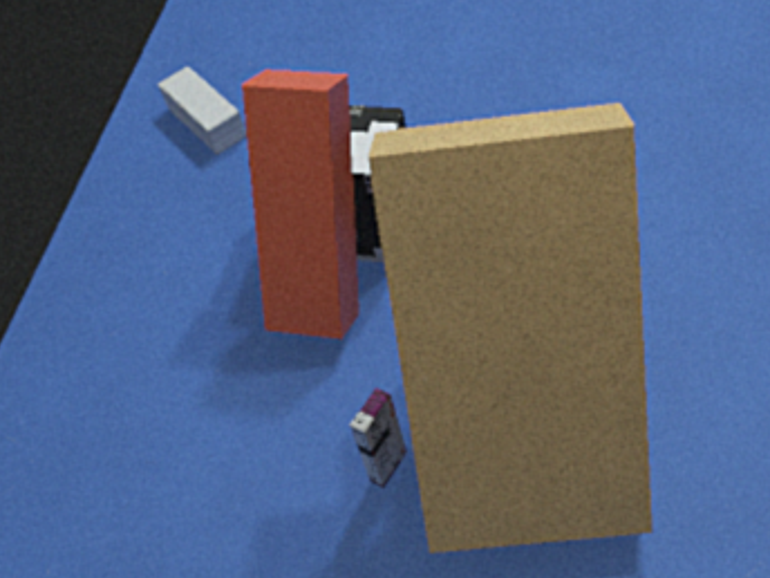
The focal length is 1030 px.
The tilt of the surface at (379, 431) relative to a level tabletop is 89°.
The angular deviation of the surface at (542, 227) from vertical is 30°.
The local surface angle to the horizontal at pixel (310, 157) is 63°.
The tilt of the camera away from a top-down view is 39°.
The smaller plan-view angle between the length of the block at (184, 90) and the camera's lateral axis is 52°.
